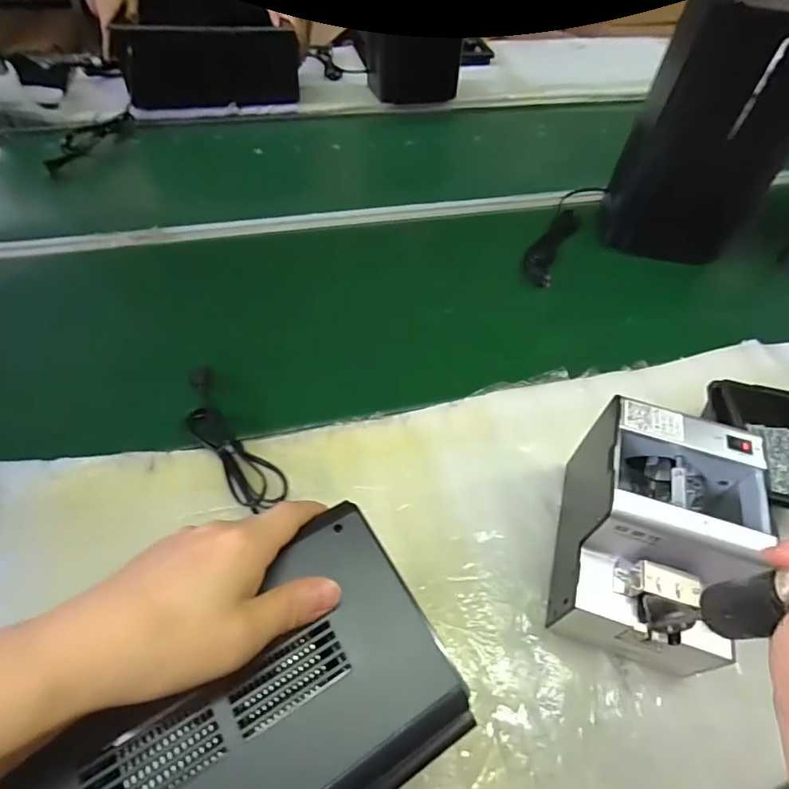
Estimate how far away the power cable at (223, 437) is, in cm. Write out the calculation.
Edges: (189, 373), (279, 503)
Physical size ≈ 17.4 cm
Size in pixels = sqrt((279 - 189)^2 + (503 - 373)^2) = 158 px
Focal length ≈ 500 px
Depth = focal length * physical size / size in pixels = 500 * 17.4 / 158 = 55.1 cm
